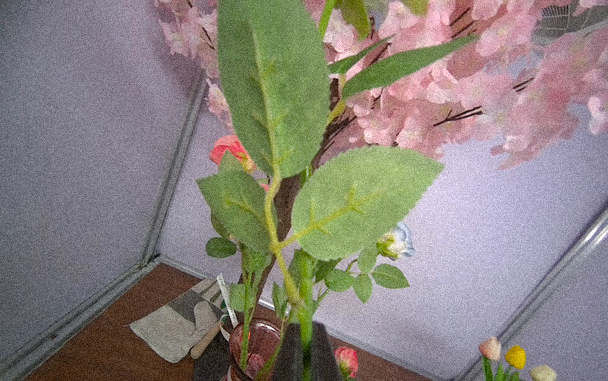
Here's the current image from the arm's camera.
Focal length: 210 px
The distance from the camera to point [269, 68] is 2.5 in.
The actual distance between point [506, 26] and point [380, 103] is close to 4.7 in.
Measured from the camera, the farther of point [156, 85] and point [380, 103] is point [156, 85].
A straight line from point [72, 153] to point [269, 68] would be 16.5 in long.
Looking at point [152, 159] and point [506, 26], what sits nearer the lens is point [506, 26].
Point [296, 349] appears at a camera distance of 3.0 in.
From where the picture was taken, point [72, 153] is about 12.4 in away.
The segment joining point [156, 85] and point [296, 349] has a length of 20.2 in.
